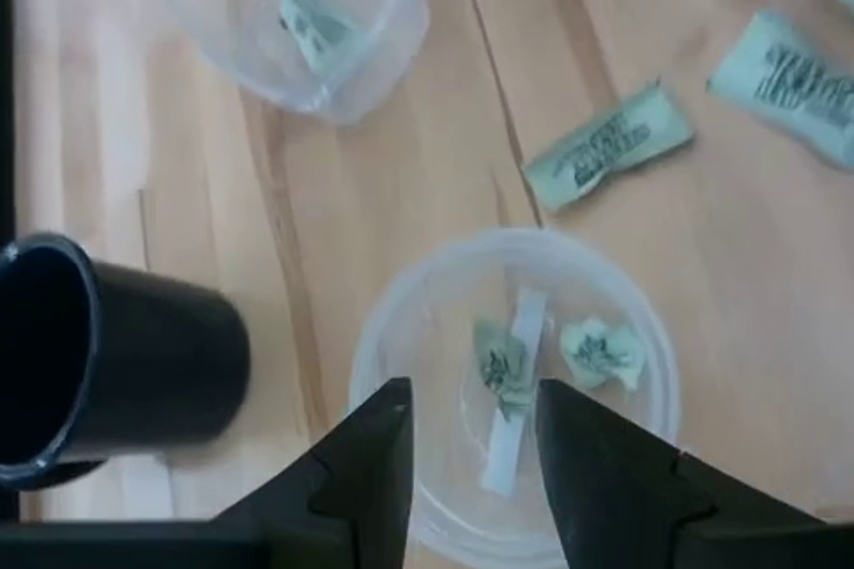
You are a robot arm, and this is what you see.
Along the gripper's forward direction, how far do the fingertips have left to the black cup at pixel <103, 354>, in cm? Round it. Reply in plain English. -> Looking down the gripper's axis, the fingertips are behind the black cup at pixel <103, 354> by 10 centimetres.
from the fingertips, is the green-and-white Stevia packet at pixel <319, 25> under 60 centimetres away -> yes
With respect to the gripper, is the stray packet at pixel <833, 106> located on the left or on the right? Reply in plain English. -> The stray packet at pixel <833, 106> is positioned to the gripper's right.
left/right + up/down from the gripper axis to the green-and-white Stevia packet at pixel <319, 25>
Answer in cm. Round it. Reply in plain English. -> The in-plane displacement from the gripper axis to the green-and-white Stevia packet at pixel <319, 25> amounts to 7 centimetres left and 9 centimetres up.
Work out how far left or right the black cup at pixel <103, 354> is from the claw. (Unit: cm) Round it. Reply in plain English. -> Taken left-right from the claw, the black cup at pixel <103, 354> is located 13 centimetres left.
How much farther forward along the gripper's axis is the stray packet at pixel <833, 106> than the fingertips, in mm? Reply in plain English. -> The axial distance from the jaws to the stray packet at pixel <833, 106> is 106 millimetres.
